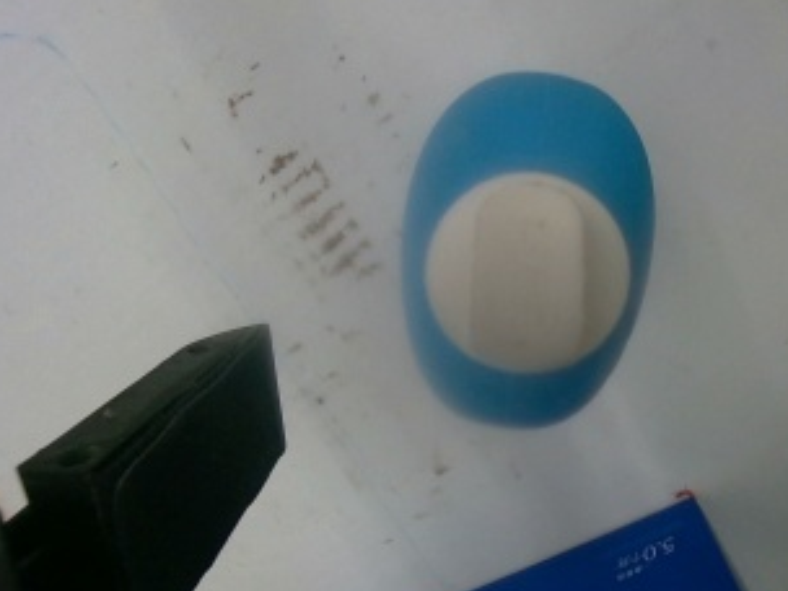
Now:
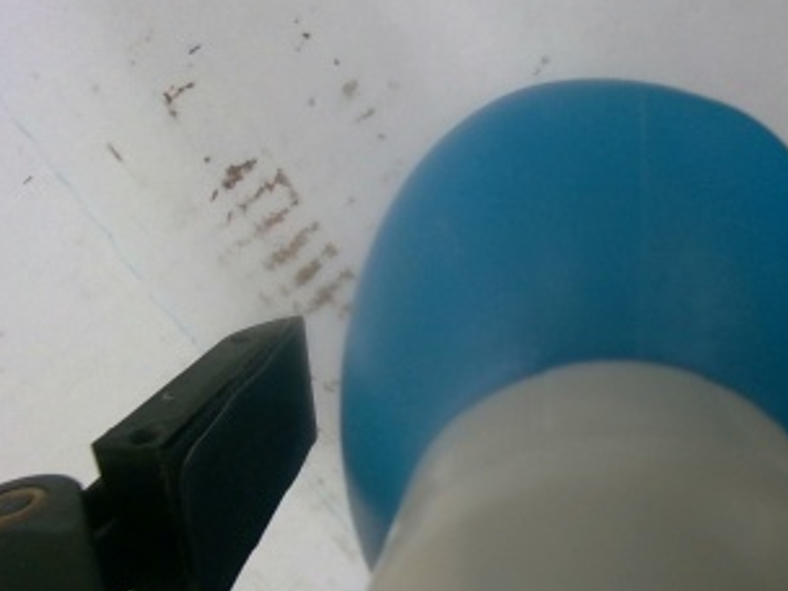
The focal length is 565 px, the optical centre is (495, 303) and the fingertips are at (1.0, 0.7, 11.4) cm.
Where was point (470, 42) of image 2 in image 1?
[465, 66]
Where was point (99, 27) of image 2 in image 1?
[182, 48]
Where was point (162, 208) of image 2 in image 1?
[219, 189]
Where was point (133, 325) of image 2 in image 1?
[188, 284]
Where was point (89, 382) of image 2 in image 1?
[147, 332]
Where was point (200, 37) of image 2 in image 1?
[260, 57]
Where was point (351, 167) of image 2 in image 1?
[371, 158]
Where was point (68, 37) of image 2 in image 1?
[158, 55]
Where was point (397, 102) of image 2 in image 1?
[409, 109]
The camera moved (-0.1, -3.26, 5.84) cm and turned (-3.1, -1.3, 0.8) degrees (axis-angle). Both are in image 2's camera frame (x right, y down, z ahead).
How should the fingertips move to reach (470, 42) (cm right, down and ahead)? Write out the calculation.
Match in image 1: (465, 66)
Lens distortion: small, but there's too little parallax to triangulate reliably
Depth by eye ≈ 19.2 cm
Right of the camera = (x - centre x) * depth / focal length = (470 - 495) * 19.2 / 565 = -0.8 cm
Down from the camera = (y - centre y) * depth / focal length = (42 - 303) * 19.2 / 565 = -8.9 cm
From the fingertips = (right, down, depth) - fingertips = (-0.8, -8.9, 19.2) - (1.0, 0.7, 11.4) = (-1.8, -9.6, 7.8) cm
Between the fingers? no
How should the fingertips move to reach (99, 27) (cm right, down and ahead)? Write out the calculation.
Match in image 1: (182, 48)
Lens distortion: small
With the camera's turn undone = (182, 48) rotated by (3.1, 1.3, -0.8) degrees = (187, 18)
Disparity in x = 187 - 99 = 88 px
Pixels from centre = 187 - 495 = -308 px
Depth = (focal length * move right - pixels from centre * move ahead) / disparity = (565 * (-0.1) - (-308) * 5.84) / 88 = (-56.5 - (-1798.72)) / 88 = 1742.22 / 88 = 19.8 cm
Right of the camera ≈ -14.1 cm
Down from the camera ≈ -9.8 cm
From the fingertips = (right, down, depth) - fingertips = (-14.1, -9.8, 19.8) - (1.0, 0.7, 11.4) = (-15.1, -10.5, 8.4) cm
Between the fingers? no
